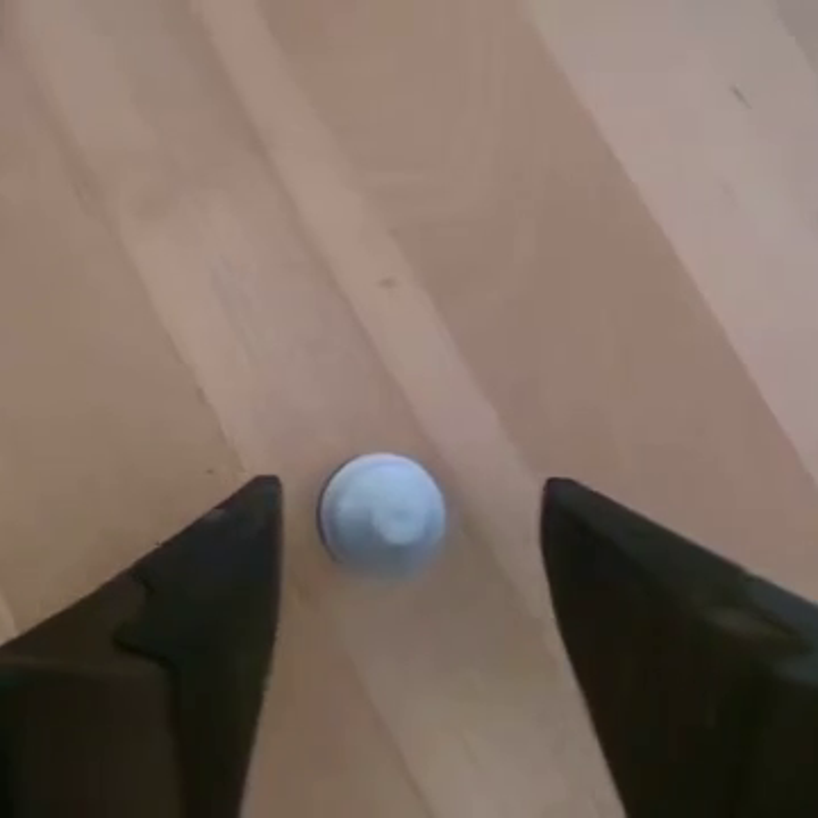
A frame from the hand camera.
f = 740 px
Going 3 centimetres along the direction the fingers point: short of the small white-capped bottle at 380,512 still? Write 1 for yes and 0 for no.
0
